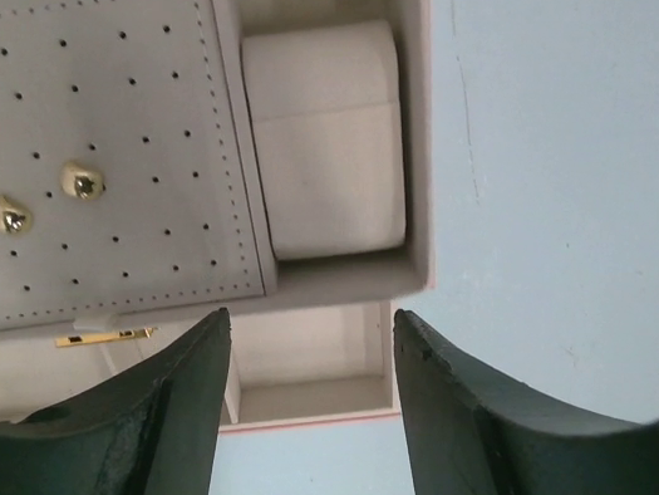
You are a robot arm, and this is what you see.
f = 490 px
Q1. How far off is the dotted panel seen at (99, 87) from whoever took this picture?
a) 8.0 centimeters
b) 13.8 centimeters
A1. b

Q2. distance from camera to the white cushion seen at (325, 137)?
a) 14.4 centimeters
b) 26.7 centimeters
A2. a

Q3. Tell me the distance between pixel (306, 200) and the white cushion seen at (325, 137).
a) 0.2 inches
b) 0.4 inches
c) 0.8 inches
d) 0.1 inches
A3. c

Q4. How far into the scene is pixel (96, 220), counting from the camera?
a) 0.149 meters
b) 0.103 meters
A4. a

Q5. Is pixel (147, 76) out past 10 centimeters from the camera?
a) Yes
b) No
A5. a

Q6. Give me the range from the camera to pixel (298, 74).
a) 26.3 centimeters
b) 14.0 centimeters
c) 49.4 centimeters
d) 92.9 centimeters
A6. b

